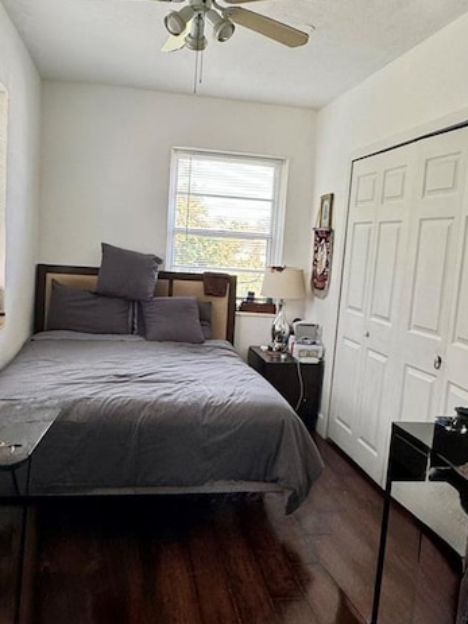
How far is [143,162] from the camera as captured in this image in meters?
4.37

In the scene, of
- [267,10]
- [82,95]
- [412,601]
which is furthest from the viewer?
[82,95]

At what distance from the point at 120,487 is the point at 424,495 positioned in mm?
1541

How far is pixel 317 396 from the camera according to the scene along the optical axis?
4.14m

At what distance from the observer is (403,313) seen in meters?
2.98

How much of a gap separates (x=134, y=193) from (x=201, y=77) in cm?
110

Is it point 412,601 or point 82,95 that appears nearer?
point 412,601

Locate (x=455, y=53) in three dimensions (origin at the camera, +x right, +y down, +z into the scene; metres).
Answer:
(1.09, -1.28, 2.55)

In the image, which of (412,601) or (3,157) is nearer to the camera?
(412,601)

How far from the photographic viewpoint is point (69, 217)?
4.33 m

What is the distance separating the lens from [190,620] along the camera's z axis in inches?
76.8

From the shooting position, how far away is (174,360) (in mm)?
3351

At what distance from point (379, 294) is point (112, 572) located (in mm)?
2139

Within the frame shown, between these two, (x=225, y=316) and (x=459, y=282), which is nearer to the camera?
(x=459, y=282)

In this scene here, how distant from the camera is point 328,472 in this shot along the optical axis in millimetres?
3389

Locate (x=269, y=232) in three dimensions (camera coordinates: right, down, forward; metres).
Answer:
(0.32, -0.71, 4.67)

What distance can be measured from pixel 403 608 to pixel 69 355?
2293 mm

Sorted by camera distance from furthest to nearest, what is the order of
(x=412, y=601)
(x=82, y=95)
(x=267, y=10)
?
(x=82, y=95), (x=267, y=10), (x=412, y=601)

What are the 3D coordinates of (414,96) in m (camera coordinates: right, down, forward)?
(1.02, -1.22, 2.92)

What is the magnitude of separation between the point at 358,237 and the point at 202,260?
1485mm

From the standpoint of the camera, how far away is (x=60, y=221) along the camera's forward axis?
14.2 ft

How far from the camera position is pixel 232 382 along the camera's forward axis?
2923 millimetres

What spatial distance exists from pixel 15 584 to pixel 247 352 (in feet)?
9.17
